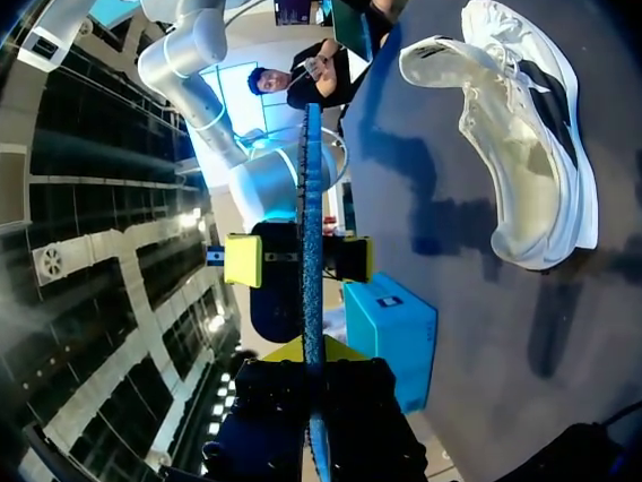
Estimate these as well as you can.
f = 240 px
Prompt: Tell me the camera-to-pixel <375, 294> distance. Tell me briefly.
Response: Looks like 60.2 cm.

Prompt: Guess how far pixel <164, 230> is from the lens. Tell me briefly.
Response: Roughly 426.4 cm.

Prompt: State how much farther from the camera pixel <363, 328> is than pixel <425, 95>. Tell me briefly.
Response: 42.6 cm farther.

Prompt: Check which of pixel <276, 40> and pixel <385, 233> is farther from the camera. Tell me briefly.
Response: That's pixel <276, 40>.

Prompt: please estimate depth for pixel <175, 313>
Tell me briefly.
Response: That's 422.5 cm.

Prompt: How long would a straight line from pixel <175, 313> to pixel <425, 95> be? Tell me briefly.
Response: About 537.8 cm.

